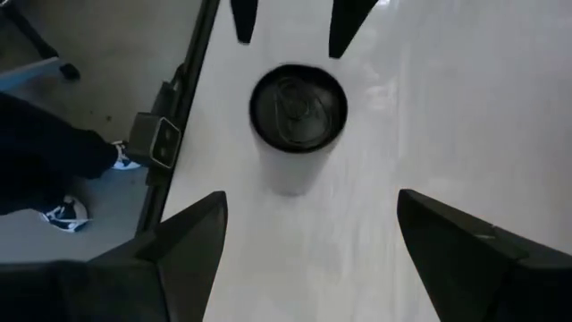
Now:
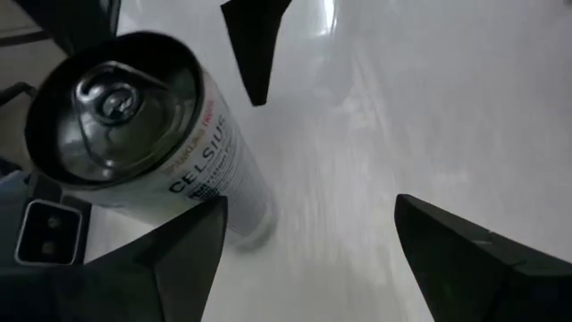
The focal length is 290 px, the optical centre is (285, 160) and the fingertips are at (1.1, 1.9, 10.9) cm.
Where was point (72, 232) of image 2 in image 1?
[174, 144]
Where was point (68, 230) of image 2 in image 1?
[173, 142]
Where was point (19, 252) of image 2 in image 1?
[152, 151]
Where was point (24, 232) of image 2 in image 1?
[156, 138]
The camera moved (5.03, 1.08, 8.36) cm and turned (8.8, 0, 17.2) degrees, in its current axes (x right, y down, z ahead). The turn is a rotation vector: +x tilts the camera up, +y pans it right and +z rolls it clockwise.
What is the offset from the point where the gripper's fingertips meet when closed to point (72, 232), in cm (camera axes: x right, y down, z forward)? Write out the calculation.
Match in image 1: (174, 144)
Lens distortion: small
Corrected for the turn = (174, 144) rotated by (-8.8, 0, -17.2) degrees = (180, 222)
Disparity in x = 180 − 72 = 108 px
Pixels from centre = 180 − 285 = -105 px
Depth = (focal length × move right − pixels from centre × move ahead) ÷ disparity = (290 × 5.03 − (-105) × 8.36) ÷ 108 = (1458.7 − (-877.8)) ÷ 108 = 2336.5 ÷ 108 = 21.6 cm
Right of the camera ≈ -16.0 cm
Down from the camera ≈ 5.4 cm
From the fingertips = (right, down, depth) − fingertips = (-16.0, 5.4, 21.6) − (1.1, 1.9, 10.9) = (-17.1, 3.5, 10.7) cm
Is that point where the fingertips would close? no
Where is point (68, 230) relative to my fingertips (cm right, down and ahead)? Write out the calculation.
Match in image 1: (173, 142)
Lens distortion: small
Corrected for the turn = (173, 142) rotated by (-8.8, 0, -17.2) degrees = (178, 220)
Disparity in x = 178 − 68 = 110 px
Pixels from centre = 178 − 285 = -107 px
Depth = (focal length × move right − pixels from centre × move ahead) ÷ disparity = (290 × 5.03 − (-107) × 8.36) ÷ 110 = (1458.7 − (-894.52)) ÷ 110 = 2353.22 ÷ 110 = 21.4 cm
Right of the camera ≈ -16.2 cm
Down from the camera ≈ 5.2 cm
From the fingertips = (right, down, depth) − fingertips = (-16.2, 5.2, 21.4) − (1.1, 1.9, 10.9) = (-17.3, 3.3, 10.5) cm
Is that point where the fingertips would close? no
